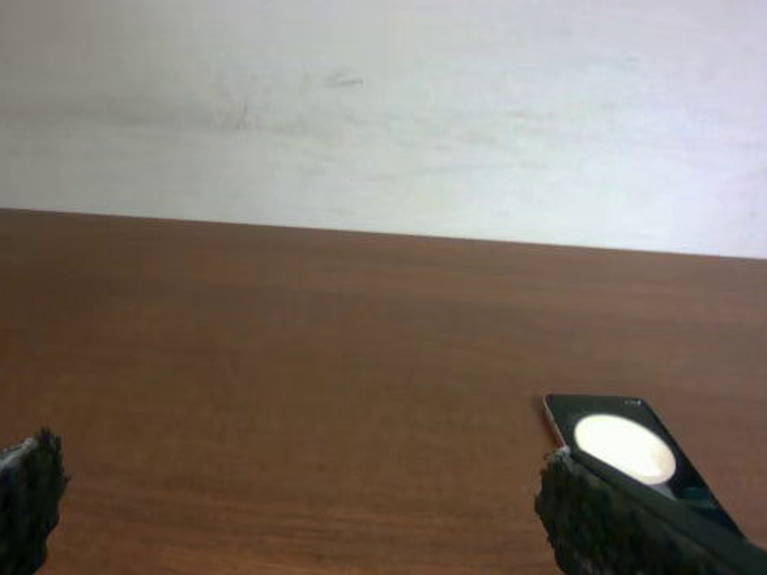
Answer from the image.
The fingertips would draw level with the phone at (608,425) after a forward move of 195 millimetres.
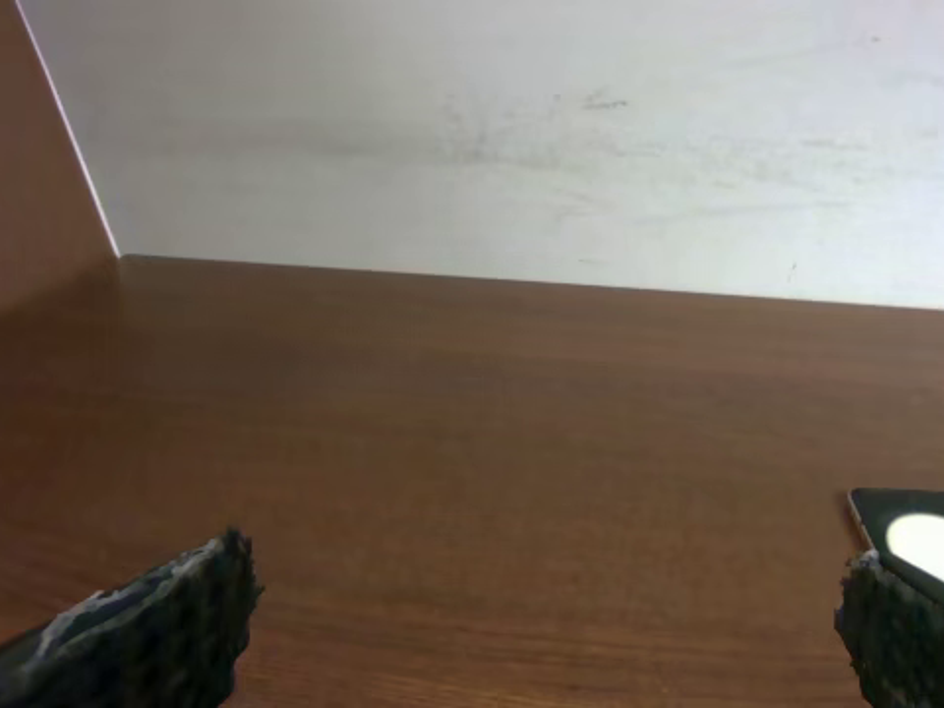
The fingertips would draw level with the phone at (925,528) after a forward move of 193 millimetres.
